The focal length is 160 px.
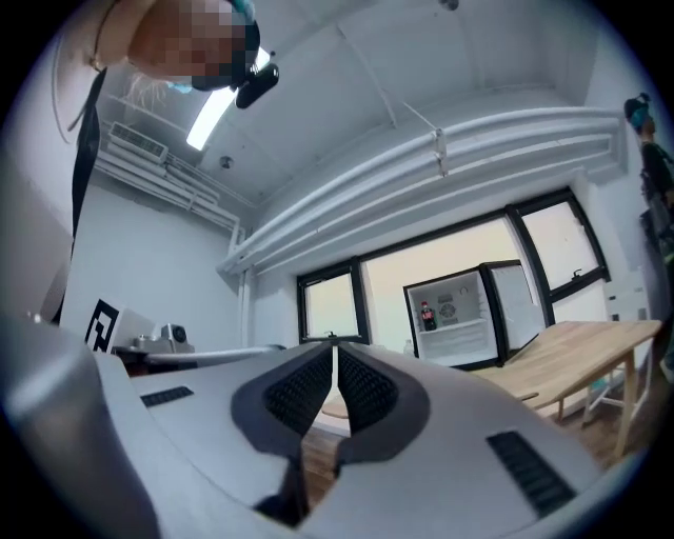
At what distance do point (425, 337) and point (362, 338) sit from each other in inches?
30.00

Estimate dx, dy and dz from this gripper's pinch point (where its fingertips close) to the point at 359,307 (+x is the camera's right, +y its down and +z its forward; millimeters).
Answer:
(225, 379, 1470)

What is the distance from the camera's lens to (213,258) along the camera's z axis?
2140mm

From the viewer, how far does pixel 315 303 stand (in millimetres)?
2008

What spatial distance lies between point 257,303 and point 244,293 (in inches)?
9.87

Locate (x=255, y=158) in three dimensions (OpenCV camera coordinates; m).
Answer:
(-1.199, -1.553, 1.897)

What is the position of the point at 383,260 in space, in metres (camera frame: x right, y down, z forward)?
(0.498, -0.054, 1.695)

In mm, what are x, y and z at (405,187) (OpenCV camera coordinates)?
(562, -645, 1186)

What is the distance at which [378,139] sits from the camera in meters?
1.585

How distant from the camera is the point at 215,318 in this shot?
187.5 cm

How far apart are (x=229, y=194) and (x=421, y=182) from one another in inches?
114.65

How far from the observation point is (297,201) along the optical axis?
2059mm

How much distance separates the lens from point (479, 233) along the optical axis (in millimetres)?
1201

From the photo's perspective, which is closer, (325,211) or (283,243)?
(325,211)

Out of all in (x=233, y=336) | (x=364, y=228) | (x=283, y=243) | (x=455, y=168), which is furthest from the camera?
(x=233, y=336)

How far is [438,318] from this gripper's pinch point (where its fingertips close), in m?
0.988

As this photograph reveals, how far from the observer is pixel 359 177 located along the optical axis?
102.3cm

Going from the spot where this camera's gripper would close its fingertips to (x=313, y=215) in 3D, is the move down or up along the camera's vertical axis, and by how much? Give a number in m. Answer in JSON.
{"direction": "up", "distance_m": 0.522}

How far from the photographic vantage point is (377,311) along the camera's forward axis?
1.561 meters

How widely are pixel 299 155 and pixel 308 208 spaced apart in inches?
51.60

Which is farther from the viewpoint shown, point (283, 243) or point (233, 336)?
point (233, 336)

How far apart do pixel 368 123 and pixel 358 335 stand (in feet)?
8.153

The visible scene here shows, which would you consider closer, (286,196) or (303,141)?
(303,141)

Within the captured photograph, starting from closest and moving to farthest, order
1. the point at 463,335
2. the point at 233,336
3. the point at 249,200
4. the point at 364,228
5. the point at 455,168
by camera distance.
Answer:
the point at 463,335, the point at 455,168, the point at 364,228, the point at 233,336, the point at 249,200

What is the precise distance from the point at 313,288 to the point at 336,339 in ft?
2.392

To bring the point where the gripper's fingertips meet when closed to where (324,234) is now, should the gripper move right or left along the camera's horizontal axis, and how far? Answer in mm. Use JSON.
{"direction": "left", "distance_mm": 141}

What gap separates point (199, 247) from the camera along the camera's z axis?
1.976 metres
